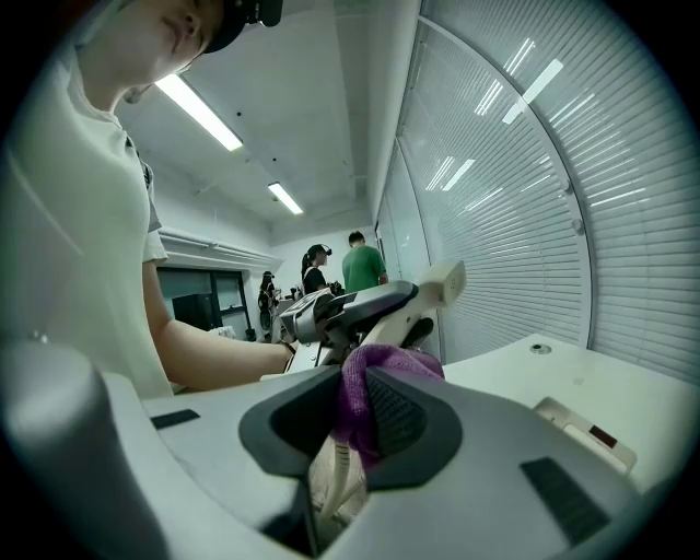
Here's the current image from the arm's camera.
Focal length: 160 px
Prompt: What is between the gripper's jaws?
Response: A purple cloth

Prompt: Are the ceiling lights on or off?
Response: On

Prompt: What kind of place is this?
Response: An indoor office or lab room

Prompt: Which has the lower depth value, the purple cloth at <357, 387> or the point at <366, 177>?
Response: the purple cloth at <357, 387>

